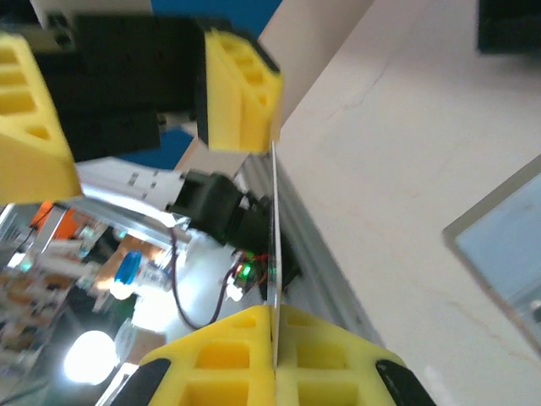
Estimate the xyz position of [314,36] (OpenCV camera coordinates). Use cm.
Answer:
(9.1, -33.5, 66.7)

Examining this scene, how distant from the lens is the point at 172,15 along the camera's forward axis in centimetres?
16.0

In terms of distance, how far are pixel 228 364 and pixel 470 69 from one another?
375mm

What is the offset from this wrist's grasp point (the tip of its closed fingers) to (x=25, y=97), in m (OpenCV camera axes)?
(-0.076, -0.066, 0.007)

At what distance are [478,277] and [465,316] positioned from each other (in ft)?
0.094

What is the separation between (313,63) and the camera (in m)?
0.691

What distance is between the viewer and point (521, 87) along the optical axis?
27.4 cm

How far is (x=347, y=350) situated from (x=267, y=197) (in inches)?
20.17

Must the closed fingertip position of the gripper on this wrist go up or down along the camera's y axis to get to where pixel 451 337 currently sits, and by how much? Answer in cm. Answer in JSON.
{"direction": "down", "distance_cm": 6.0}

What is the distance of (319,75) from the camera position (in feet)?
2.312

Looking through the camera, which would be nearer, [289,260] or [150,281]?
[289,260]

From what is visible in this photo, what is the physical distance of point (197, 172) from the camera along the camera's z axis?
435 millimetres

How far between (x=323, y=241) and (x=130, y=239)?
0.756m

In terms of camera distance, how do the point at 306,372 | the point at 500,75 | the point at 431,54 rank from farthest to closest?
the point at 431,54, the point at 500,75, the point at 306,372

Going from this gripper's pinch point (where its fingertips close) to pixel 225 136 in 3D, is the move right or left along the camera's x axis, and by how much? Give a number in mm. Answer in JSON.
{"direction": "left", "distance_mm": 23}

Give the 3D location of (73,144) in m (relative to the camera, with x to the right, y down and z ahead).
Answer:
(-0.095, -0.029, 0.161)

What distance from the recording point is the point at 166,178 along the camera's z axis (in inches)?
16.97

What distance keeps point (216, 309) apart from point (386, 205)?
0.316 metres

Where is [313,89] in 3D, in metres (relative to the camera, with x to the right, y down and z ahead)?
(0.087, -0.222, 0.648)

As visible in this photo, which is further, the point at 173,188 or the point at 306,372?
the point at 173,188

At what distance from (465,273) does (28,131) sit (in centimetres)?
26.8

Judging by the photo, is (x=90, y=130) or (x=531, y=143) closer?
(x=90, y=130)

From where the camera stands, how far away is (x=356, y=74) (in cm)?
53.0

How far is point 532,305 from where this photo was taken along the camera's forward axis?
0.639ft

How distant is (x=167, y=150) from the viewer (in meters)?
0.712

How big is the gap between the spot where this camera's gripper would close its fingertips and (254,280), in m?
0.390

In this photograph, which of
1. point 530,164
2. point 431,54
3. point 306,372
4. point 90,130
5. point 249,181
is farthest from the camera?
point 249,181
